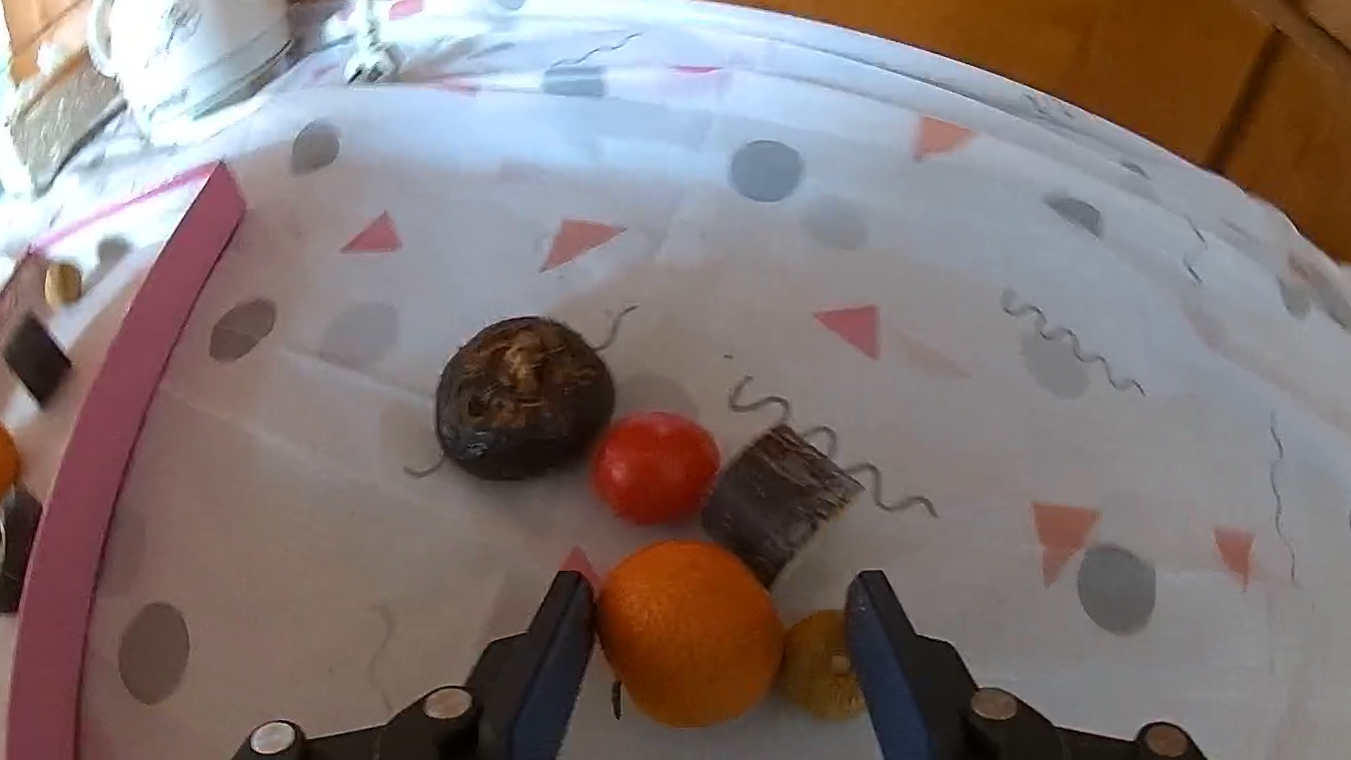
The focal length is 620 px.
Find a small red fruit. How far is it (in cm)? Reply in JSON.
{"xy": [656, 465], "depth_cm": 14.3}
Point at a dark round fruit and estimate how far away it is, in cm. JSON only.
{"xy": [522, 397], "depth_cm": 14.7}
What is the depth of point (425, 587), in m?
0.137
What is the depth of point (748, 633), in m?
0.109
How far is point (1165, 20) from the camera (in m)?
0.228
